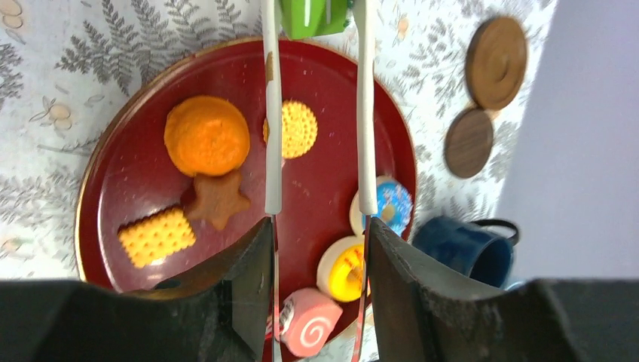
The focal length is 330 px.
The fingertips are 5.8 inches off the table.
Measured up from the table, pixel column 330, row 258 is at 0.9 inches.
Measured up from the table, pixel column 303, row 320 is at 1.5 inches.
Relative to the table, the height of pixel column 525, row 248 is 1.0 inches.
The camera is 10.5 inches above the table.
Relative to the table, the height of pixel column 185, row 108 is 0.6 inches.
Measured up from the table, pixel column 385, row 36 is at 0.0 inches.
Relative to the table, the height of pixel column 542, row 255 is 2.1 inches.
